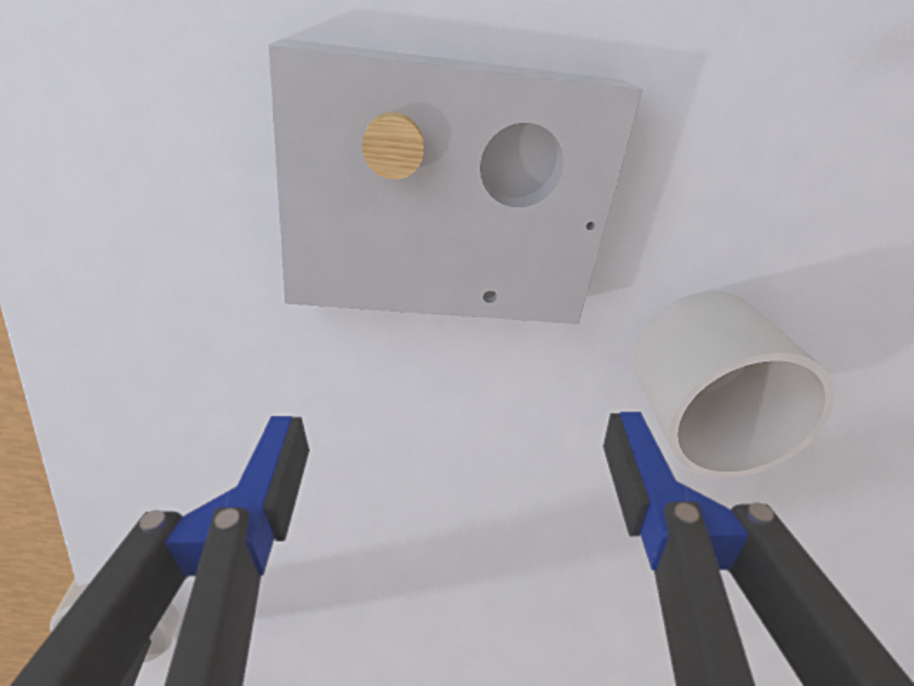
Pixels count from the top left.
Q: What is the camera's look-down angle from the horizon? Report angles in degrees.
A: 57
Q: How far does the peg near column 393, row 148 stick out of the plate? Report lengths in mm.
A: 9
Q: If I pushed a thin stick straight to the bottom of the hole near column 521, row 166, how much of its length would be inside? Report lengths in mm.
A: 14
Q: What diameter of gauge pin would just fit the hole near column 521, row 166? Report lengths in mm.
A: 38
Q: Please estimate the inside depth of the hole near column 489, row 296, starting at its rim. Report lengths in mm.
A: 6
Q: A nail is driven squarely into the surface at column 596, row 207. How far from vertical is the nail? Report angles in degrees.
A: 0
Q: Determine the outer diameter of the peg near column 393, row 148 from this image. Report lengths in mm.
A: 26
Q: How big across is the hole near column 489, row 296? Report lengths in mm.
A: 7
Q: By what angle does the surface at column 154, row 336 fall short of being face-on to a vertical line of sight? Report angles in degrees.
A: 0
